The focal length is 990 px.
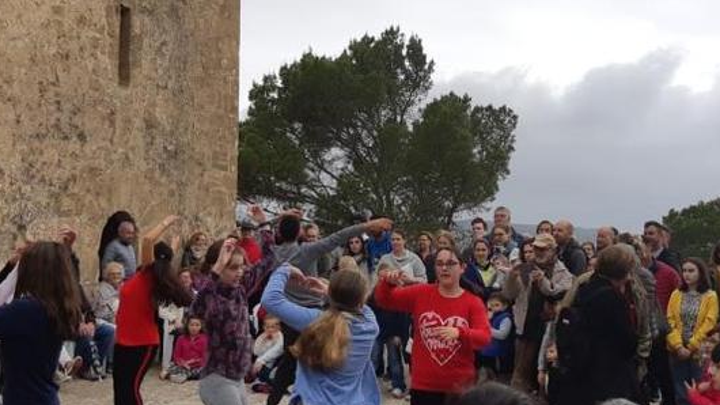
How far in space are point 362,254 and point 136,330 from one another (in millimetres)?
4841

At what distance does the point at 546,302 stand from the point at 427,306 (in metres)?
2.28

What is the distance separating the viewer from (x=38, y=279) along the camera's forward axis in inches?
171

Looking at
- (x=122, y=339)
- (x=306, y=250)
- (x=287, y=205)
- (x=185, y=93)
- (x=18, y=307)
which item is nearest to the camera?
(x=18, y=307)

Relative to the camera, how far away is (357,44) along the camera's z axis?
32262 mm

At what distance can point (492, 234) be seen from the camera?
34.8 feet

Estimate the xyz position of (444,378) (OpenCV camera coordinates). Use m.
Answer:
(0.47, 0.97, 5.42)

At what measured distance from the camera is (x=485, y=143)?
31.4 m

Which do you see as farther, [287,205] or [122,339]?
[287,205]

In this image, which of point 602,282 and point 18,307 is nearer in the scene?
point 18,307

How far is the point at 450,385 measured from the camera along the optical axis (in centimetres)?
543

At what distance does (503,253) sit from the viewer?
33.8 ft

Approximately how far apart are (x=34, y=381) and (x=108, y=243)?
7802 millimetres

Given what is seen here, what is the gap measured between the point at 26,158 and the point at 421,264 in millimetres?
4254

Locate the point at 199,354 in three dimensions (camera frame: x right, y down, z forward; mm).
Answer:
(-1756, 1659, 11001)

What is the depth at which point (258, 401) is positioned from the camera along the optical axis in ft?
31.2

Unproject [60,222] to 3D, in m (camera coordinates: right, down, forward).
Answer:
(-3.26, 0.21, 11.05)

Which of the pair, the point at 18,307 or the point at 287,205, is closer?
the point at 18,307

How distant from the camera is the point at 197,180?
14676 mm

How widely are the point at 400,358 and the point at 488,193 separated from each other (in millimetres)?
20464

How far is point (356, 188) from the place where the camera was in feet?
95.1

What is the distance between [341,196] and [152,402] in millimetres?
19715

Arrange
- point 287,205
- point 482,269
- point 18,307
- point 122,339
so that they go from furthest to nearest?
1. point 287,205
2. point 482,269
3. point 122,339
4. point 18,307
